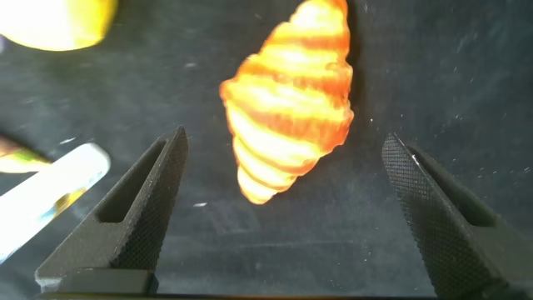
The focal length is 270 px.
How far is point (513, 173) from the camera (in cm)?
18.5
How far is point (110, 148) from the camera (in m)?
0.253
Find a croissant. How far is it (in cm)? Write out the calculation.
Position in the image: (286, 95)
Opposite edges: (225, 107), (348, 97)
Apparent span = sqrt((348 - 225)**2 + (107 - 97)**2) = 123 px
Actual span ~ 7.4 cm
Distance from the camera = focal length * actual span / apparent span = 270 * 7.4 / 123 = 16.2 cm
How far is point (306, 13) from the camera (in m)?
0.144
